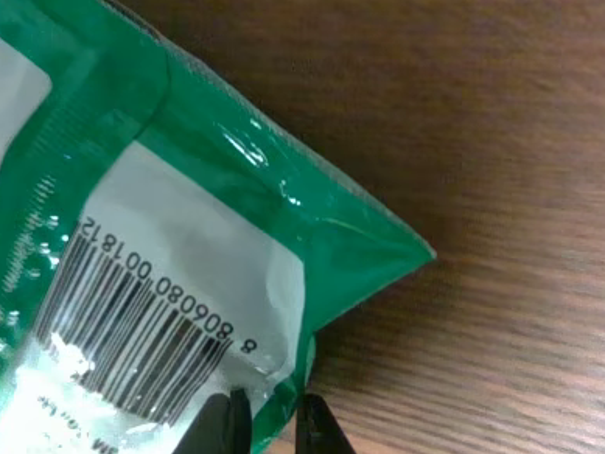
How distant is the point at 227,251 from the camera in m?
0.09

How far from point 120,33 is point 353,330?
0.234 ft

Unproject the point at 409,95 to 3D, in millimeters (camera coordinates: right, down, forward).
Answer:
(18, -23, 89)

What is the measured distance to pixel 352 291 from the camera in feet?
0.30

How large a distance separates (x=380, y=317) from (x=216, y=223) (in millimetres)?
36

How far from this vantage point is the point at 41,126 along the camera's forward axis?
0.09 m

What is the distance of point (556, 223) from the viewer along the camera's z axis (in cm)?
8.6

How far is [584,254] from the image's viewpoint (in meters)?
0.09

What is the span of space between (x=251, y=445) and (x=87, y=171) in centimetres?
6.1

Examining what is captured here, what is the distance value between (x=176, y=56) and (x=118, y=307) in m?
0.05

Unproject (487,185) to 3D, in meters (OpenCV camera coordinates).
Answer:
(0.031, -0.007, 0.088)

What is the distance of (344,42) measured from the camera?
0.299ft

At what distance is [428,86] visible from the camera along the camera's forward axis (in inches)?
3.47

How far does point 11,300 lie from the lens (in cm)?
10.3

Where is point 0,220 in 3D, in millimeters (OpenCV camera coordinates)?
(-63, -1, 99)

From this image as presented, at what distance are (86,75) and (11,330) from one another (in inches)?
2.27

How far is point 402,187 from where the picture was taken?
0.304ft

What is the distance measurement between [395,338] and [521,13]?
2.33 inches
